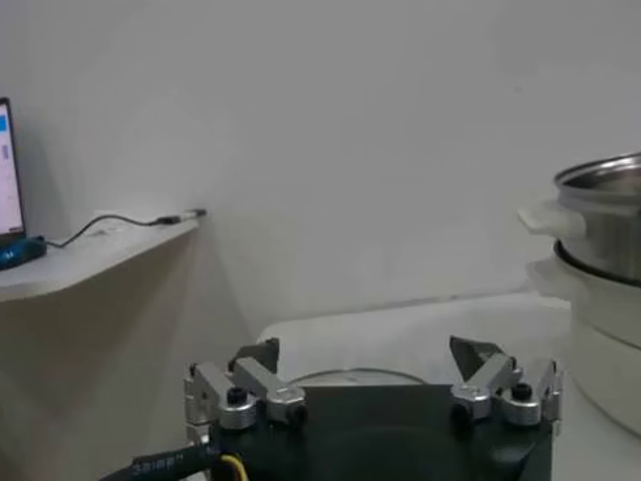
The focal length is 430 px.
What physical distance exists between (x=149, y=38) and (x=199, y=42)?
0.281 feet

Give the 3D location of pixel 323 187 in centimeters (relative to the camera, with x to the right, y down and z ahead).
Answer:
(0.5, -8.8, 71.8)

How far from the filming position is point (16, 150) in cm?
75.6

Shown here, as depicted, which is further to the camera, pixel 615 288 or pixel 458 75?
pixel 458 75

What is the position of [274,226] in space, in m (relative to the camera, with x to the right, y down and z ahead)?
(-0.078, -0.024, 0.748)

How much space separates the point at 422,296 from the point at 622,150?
38.1 cm

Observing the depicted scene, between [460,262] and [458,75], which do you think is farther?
[460,262]

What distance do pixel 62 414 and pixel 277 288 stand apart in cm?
56.3

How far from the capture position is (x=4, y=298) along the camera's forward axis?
458 millimetres

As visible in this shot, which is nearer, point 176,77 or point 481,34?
point 481,34

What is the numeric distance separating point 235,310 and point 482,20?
24.64 inches

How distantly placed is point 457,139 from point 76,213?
68.9 cm

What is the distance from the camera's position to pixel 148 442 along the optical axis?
2.940 ft

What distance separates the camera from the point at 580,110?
62.2 cm

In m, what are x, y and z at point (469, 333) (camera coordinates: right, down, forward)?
(0.211, 0.132, 0.594)

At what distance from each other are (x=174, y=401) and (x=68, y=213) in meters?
0.412

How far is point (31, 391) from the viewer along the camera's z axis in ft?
3.011

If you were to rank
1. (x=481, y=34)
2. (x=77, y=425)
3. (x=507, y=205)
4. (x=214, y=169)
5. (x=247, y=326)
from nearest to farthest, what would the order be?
(x=481, y=34) → (x=507, y=205) → (x=214, y=169) → (x=247, y=326) → (x=77, y=425)

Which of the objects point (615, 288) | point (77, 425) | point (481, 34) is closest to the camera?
point (615, 288)

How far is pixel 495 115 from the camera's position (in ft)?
2.117

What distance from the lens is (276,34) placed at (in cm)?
67.6

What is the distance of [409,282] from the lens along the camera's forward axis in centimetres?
73.1

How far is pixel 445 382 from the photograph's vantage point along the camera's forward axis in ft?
1.622
